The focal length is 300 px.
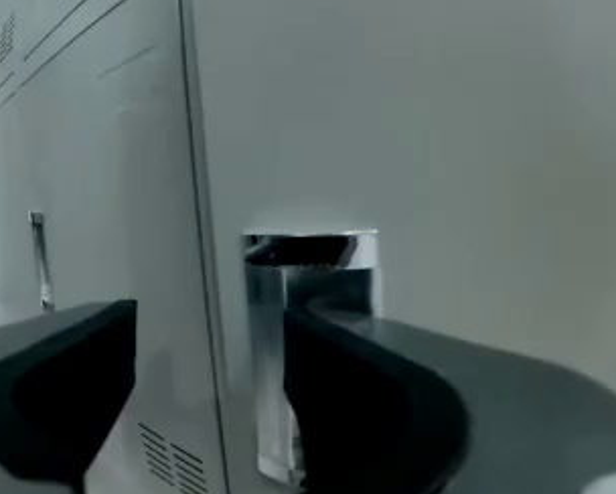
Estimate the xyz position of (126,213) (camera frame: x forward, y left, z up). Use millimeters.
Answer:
(167, 110, 16)

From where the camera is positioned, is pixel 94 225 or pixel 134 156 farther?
pixel 94 225

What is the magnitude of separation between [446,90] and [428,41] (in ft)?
0.059

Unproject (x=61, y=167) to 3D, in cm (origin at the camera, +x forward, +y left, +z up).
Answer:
(19.0, 19.8, 5.5)

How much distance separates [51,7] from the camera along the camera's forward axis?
159 mm

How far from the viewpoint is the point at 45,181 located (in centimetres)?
20.7

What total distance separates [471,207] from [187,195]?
0.402ft

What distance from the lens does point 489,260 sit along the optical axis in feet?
0.343

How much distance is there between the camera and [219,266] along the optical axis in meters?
0.147

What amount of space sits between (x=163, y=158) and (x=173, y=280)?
6.8cm

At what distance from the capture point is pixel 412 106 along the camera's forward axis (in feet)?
0.324

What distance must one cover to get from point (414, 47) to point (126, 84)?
159 mm

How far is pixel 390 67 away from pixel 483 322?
0.309 ft

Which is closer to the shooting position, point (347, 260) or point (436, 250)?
point (436, 250)

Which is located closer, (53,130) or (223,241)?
(223,241)

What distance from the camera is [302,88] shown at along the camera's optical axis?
110 millimetres

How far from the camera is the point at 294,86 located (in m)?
0.110

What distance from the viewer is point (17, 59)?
0.201m

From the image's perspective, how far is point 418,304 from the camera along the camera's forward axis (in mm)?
117

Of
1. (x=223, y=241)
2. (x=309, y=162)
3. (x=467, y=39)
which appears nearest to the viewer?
(x=467, y=39)

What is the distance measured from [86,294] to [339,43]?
24.8 cm

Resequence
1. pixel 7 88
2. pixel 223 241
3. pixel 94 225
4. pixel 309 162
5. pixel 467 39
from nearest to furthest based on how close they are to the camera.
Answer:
pixel 467 39 → pixel 309 162 → pixel 223 241 → pixel 94 225 → pixel 7 88

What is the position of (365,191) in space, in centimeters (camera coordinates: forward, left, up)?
(11.3, -2.1, 1.9)
